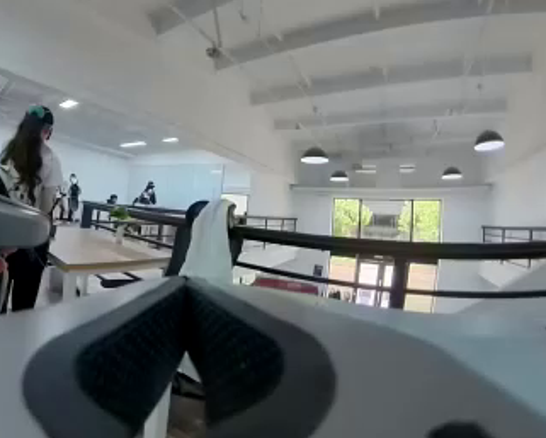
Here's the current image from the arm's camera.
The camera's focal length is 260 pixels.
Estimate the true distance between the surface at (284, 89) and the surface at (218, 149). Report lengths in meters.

2.00 meters

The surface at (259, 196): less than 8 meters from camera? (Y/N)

Y

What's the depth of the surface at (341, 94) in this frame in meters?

5.24 meters

